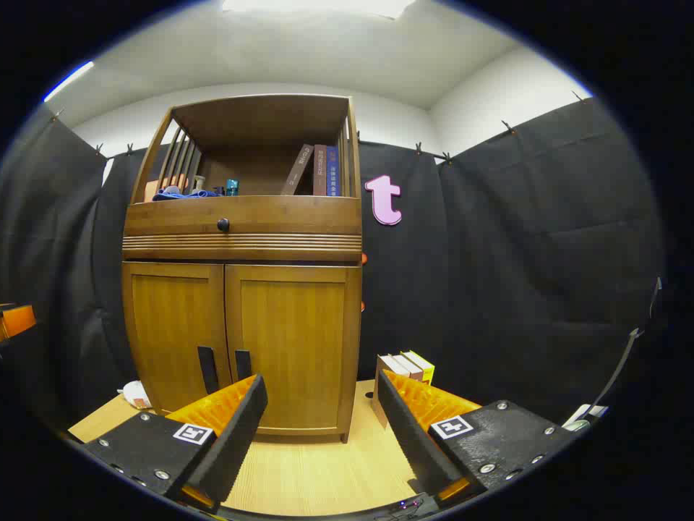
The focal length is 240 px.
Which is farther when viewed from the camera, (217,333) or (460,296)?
(460,296)

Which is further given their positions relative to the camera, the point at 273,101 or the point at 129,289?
the point at 273,101

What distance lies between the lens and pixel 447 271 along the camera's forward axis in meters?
1.243

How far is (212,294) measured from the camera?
0.421 m

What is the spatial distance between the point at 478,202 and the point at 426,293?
65.5cm

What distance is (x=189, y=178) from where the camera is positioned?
2.447ft

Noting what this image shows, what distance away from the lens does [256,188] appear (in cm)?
84.3

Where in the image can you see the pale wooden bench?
(315, 470)

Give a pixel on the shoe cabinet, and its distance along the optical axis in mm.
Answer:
(239, 304), 434 mm

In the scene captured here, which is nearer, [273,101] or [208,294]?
[208,294]

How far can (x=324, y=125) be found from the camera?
740mm

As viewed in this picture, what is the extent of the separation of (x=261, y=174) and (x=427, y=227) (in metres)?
0.913

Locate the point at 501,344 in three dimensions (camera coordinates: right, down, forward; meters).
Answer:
(0.757, 0.435, 0.864)

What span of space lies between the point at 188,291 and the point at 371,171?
1.122 meters

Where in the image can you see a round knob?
(223, 225)

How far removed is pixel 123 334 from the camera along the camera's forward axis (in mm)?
652

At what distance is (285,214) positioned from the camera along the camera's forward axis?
0.469m

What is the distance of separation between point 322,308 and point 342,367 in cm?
16.9

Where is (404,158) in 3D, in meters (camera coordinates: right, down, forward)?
(0.374, -0.710, 1.287)

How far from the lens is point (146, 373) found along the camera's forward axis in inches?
13.87
